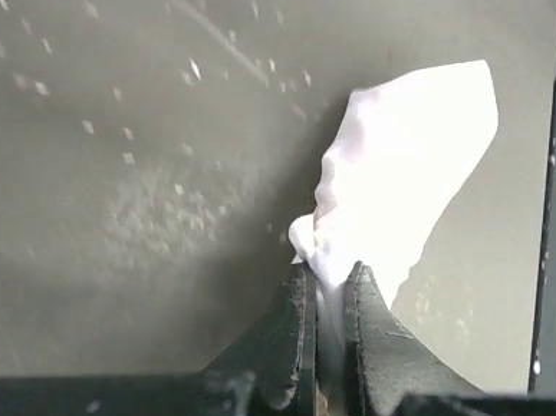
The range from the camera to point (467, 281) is 21.9 cm.
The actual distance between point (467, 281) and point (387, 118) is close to 8.3 cm.
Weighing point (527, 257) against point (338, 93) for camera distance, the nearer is point (338, 93).
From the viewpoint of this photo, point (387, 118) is 17.5 cm away.
